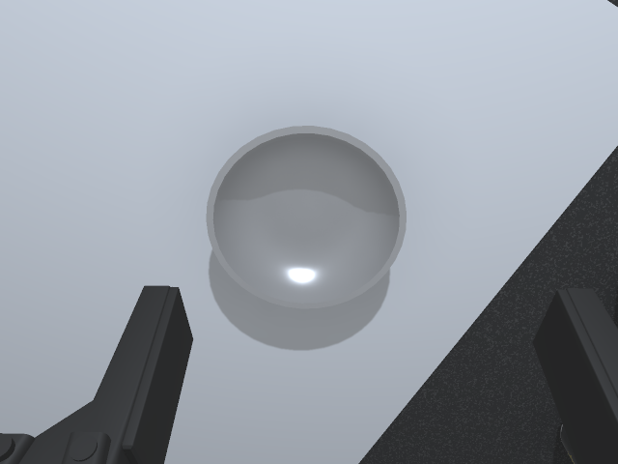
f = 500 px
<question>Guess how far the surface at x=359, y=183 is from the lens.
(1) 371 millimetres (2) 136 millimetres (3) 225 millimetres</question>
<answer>3</answer>
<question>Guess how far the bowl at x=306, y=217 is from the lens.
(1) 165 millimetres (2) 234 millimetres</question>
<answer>2</answer>
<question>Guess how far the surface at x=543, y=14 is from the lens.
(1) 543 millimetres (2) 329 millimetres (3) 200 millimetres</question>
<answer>3</answer>
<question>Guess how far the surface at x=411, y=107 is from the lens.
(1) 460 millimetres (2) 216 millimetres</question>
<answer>2</answer>
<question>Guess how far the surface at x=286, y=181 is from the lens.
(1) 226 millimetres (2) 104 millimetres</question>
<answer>1</answer>
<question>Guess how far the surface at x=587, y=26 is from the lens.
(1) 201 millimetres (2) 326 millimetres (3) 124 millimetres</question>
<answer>1</answer>
